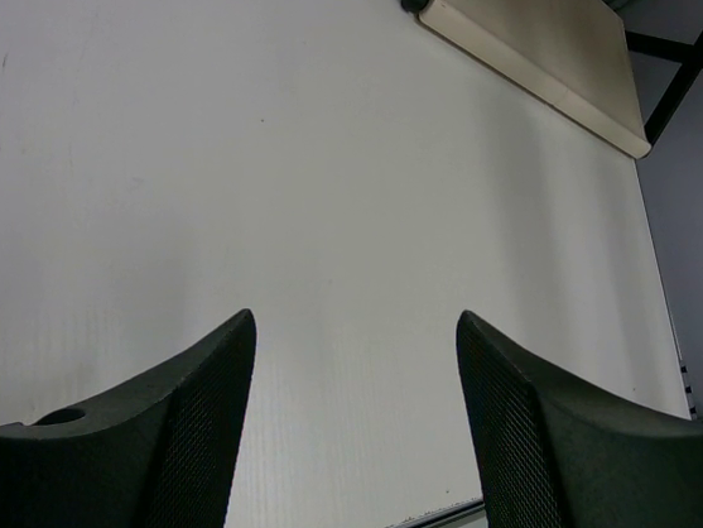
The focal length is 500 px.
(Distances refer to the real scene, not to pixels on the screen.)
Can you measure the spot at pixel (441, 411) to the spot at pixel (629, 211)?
48.1 cm

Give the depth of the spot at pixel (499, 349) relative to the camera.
10.8 cm

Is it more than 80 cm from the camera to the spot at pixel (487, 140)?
no

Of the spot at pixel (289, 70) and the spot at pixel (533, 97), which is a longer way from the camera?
the spot at pixel (533, 97)

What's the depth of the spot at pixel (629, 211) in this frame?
68.3 cm

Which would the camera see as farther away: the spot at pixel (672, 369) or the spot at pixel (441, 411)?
the spot at pixel (672, 369)

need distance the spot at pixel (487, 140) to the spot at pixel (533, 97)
13.6 cm

